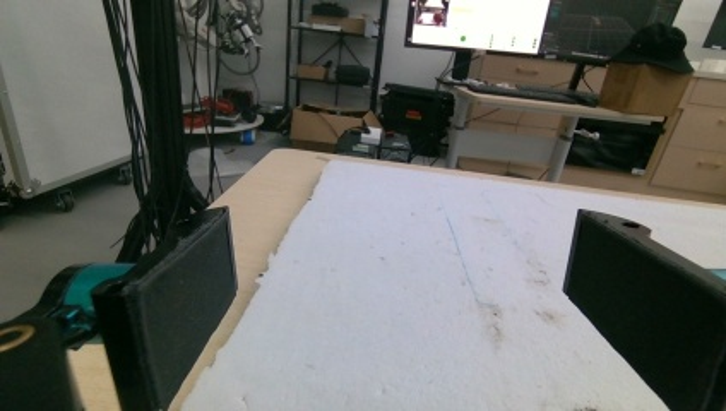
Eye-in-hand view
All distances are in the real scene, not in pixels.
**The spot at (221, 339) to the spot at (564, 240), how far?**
1.1 feet

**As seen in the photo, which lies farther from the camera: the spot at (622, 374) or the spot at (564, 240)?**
the spot at (564, 240)

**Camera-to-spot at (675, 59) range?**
4.7 feet

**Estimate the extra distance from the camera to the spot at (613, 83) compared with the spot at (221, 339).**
4.4 feet

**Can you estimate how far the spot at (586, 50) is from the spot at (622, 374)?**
6.6 feet

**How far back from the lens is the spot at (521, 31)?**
5.6 feet

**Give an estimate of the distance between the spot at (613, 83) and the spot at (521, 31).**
1.5 feet

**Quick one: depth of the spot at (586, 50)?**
5.9 feet

